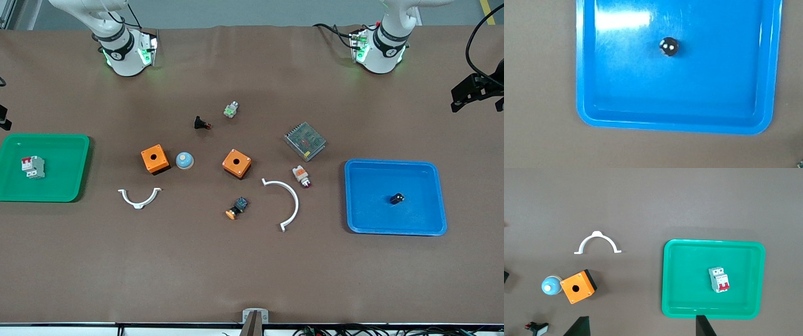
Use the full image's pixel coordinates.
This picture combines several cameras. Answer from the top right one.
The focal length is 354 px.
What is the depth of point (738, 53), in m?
0.603
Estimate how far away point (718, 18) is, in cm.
59.4
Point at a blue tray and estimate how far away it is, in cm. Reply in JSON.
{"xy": [588, 48], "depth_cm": 59.7}
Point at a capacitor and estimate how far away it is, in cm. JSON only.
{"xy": [670, 47], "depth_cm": 55.4}
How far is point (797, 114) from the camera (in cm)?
61.8
